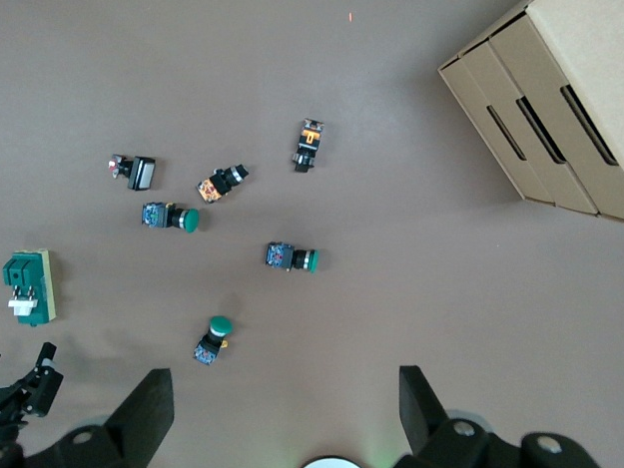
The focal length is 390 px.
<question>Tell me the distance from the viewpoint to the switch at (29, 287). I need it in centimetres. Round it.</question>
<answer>60</answer>
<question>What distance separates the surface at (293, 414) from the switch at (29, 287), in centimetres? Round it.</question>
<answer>48</answer>
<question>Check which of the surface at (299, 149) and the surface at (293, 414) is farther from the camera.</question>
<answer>surface at (293, 414)</answer>
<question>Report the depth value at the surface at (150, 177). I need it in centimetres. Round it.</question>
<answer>59</answer>
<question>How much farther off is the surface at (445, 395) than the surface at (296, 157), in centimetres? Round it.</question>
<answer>11</answer>
